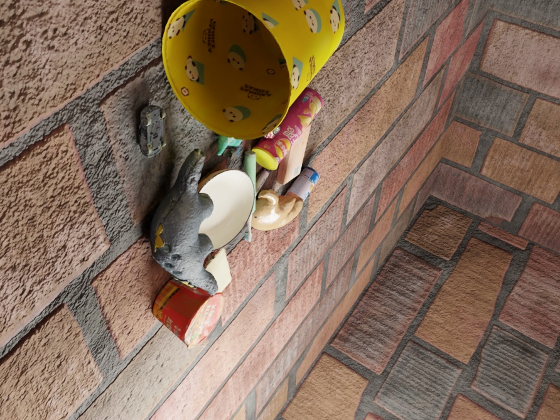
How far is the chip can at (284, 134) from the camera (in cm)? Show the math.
Edge pixels: (315, 90), (260, 165)
True span across the view ≈ 21.8 cm
Apparent span = sqrt((315 - 260)^2 + (165 - 90)^2) = 93 px
Focal length ≈ 580 px
Distance from the camera = focal length * true span / apparent span = 580 * 21.8 / 93 = 136.0 cm
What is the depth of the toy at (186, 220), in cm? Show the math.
Edge pixels: (195, 148), (202, 290)
True span across the view ≈ 27.3 cm
Apparent span = sqrt((202 - 195)^2 + (290 - 148)^2) = 142 px
Distance from the camera = focal length * true span / apparent span = 580 * 27.3 / 142 = 111.5 cm
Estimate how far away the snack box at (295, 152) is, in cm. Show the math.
Edge pixels: (311, 125), (277, 183)
True span across the view ≈ 17.6 cm
Apparent span = sqrt((311 - 277)^2 + (183 - 125)^2) = 67 px
Distance from the camera = focal length * true span / apparent span = 580 * 17.6 / 67 = 152.4 cm
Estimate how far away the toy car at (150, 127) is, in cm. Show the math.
Edge pixels: (151, 104), (150, 156)
True span across the view ≈ 8.6 cm
Apparent span = sqrt((151 - 150)^2 + (156 - 104)^2) = 52 px
Distance from the camera = focal length * true span / apparent span = 580 * 8.6 / 52 = 95.9 cm
